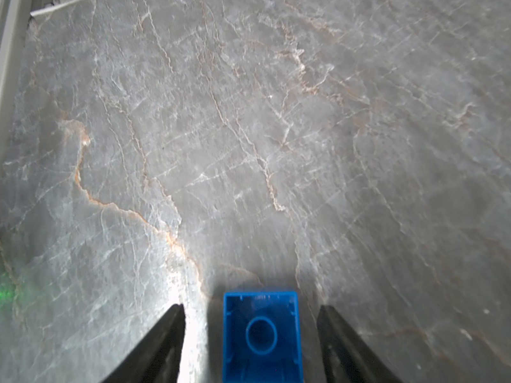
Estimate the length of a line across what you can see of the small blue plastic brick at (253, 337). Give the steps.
Real span ≈ 3.1 cm
Edges: (223, 337), (300, 337)
Span in the image = 300 - 223 = 77 px
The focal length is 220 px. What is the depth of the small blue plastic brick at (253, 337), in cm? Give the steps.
Distance = focal length * real span / span in the image = 220 * 3.1 / 77 = 8.9 cm
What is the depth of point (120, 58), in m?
0.170
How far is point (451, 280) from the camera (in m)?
0.105
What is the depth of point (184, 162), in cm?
13.8
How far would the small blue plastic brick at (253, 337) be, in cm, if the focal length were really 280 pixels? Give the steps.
Distance = focal length * real span / span in the image = 280 * 3.1 / 77 = 11.3 cm
